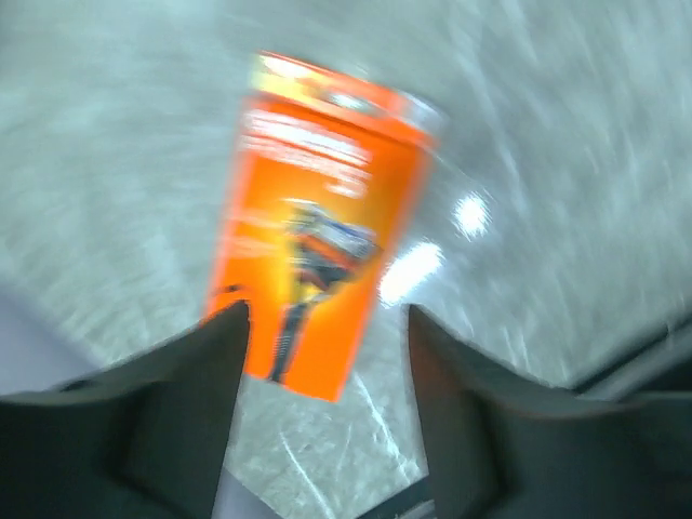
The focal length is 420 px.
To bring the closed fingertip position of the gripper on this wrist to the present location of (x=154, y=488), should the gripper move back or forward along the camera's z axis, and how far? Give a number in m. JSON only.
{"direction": "back", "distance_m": 0.075}

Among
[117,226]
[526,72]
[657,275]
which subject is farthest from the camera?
[117,226]

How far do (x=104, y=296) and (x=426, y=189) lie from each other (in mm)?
246

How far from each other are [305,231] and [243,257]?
43 millimetres

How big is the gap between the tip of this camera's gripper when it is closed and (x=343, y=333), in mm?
127

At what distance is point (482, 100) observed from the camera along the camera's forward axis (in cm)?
24.3

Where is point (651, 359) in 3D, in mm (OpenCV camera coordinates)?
(205, 65, 280)

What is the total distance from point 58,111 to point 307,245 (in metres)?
0.187

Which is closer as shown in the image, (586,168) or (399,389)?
(586,168)

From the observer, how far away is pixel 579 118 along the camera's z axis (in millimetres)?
241

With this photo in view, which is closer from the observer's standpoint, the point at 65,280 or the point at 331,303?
the point at 331,303

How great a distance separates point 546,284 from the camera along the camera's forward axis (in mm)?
273

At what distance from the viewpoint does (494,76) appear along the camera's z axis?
9.41 inches

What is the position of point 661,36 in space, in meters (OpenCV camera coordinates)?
(0.169, -0.121, 0.224)

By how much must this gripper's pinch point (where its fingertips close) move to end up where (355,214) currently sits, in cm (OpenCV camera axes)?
(1.2, -4.6, 9.9)

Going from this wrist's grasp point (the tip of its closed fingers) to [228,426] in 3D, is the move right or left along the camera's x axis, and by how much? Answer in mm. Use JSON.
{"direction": "left", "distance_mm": 27}

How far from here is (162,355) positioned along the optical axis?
0.094 meters

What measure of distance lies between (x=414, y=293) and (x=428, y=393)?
18.5 centimetres

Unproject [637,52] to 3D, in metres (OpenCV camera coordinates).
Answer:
(0.159, -0.114, 0.227)

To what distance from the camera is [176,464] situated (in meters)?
0.083

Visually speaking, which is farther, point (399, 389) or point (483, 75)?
point (399, 389)

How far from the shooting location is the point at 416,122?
0.238 m

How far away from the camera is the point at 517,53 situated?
23.4 cm

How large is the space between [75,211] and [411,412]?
28.2 cm

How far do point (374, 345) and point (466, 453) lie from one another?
23.0 centimetres

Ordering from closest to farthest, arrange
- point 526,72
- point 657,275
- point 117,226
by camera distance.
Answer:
point 526,72
point 657,275
point 117,226

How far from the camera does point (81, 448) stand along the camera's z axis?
0.175ft
